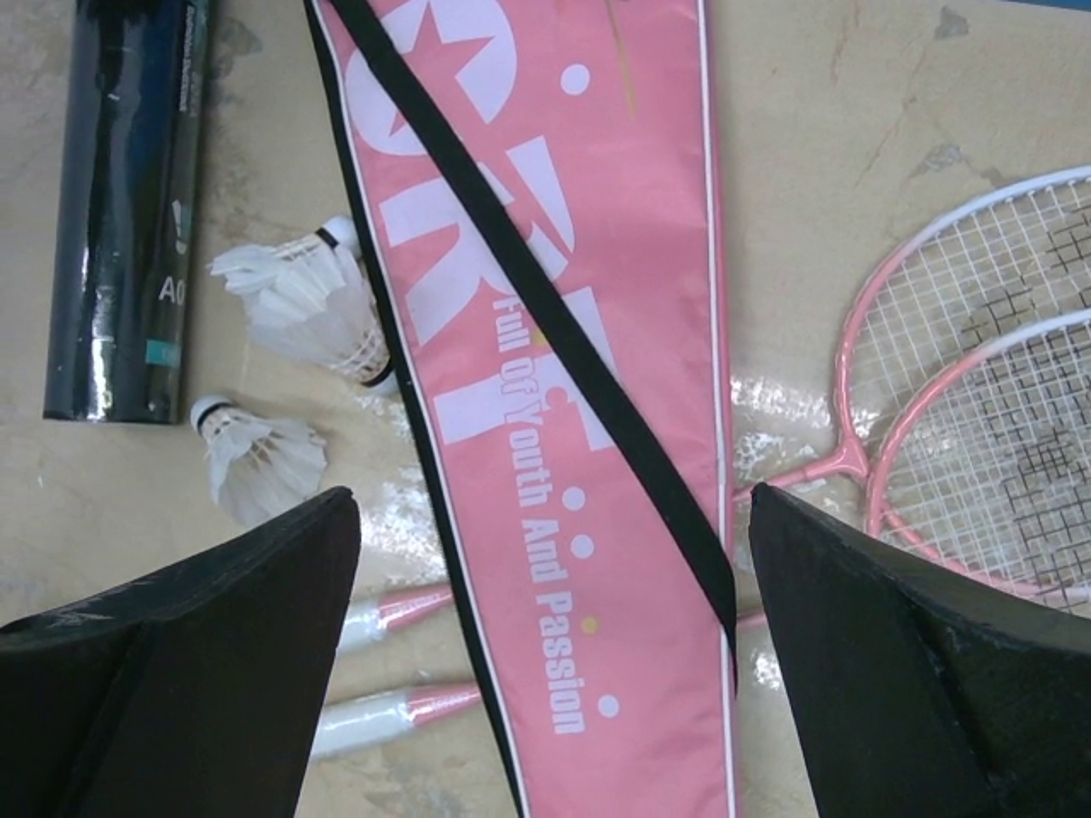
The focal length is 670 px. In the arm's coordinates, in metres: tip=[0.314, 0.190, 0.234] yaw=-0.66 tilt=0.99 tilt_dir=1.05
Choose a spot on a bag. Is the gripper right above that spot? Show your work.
Bag: at (546, 341)
Going straight down, the gripper lands at: (636, 492)
Gap right in the image ≈ -0.047 m
Gap up in the image ≈ 0.079 m
Image right, in the arm's axes = (cos(yaw), sin(yaw)) = (cos(-0.66), sin(-0.66)) = (0.790, -0.613)
Image up, in the arm's axes = (-sin(yaw), cos(yaw)) = (0.613, 0.790)
Move = gap right × image right + gap up × image up = -0.047 × (0.790, -0.613) + 0.079 × (0.613, 0.790) = (0.011, 0.091) m
Goal = tip + move = (0.314, 0.190) + (0.011, 0.091) = (0.325, 0.281) m
Distance to move = √(0.011² + 0.091²) = 0.092 m
Lined up (within 0.02 m)? 0.092 ≥ 0.02, so no
